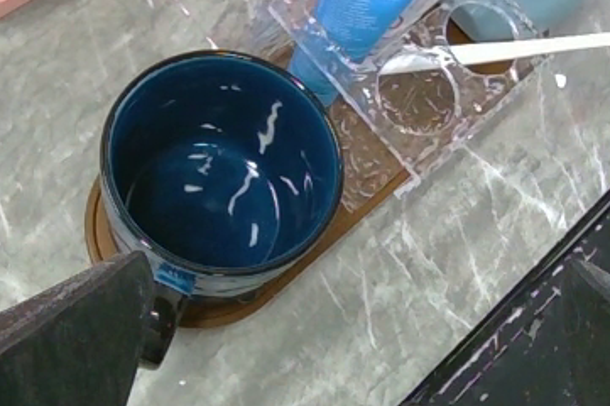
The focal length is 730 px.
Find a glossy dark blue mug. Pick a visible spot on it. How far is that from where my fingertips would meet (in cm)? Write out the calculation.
Where the fingertips would meet: pixel (353, 273), depth ≈ 14.9 cm
Glossy dark blue mug: pixel (223, 175), depth ≈ 34.4 cm
Forward = object depth − fingertip depth = 34.4 − 14.9 = 19.5 cm
Right of the fingertips ≈ -6.9 cm
Down from the fingertips ≈ -2.3 cm
Straight-line distance = √(forward² + right² + down²) = √(19.5² + (-6.9)² + (-2.3)²) = 20.8 cm
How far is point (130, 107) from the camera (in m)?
0.27
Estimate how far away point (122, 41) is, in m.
0.39
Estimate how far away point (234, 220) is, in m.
0.34
